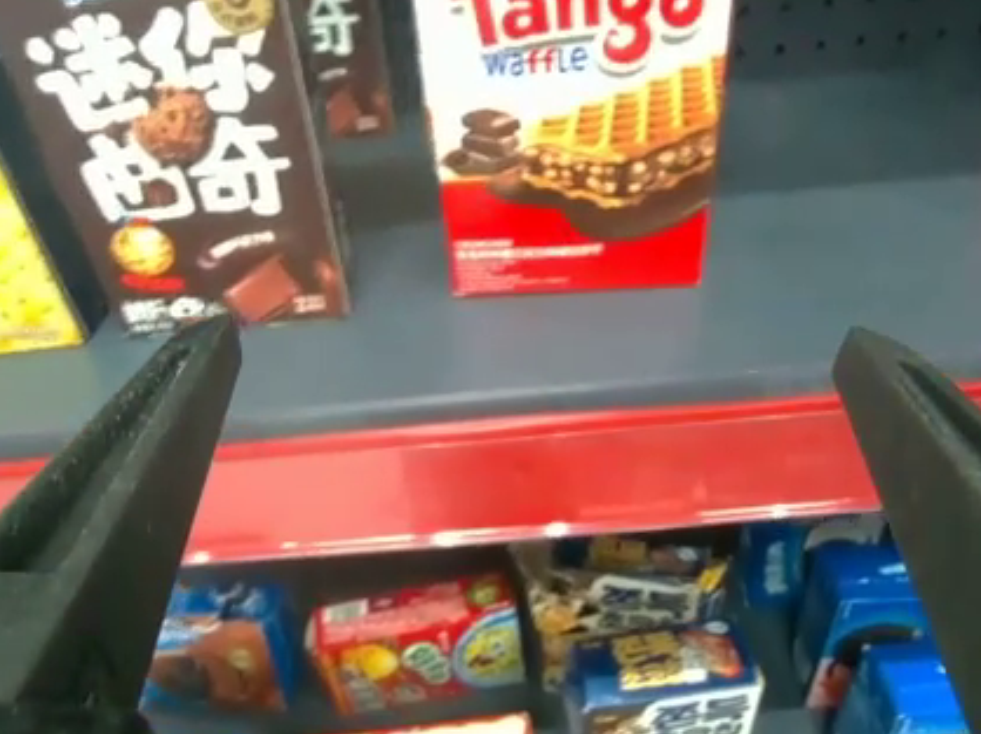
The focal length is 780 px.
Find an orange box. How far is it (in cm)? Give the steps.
Location: (416, 643)
Edges: (314, 663), (517, 626)
Apparent size = sqrt((517 - 314)^2 + (663 - 626)^2) = 206 px
Real size: about 15.3 cm
Distance = focal length * real size / apparent size = 780 * 15.3 / 206 = 57.9 cm
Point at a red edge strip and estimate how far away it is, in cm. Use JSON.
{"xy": [494, 479], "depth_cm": 25.8}
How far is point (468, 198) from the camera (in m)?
0.28
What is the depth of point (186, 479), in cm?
10.2
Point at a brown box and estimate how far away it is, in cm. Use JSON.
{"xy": [144, 45], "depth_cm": 23.2}
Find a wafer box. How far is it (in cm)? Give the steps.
Location: (573, 45)
Edges: (430, 127), (716, 127)
Apparent size = 716 - 430 = 286 px
Real size: about 9.6 cm
Distance = focal length * real size / apparent size = 780 * 9.6 / 286 = 26.2 cm
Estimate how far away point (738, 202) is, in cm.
35.3
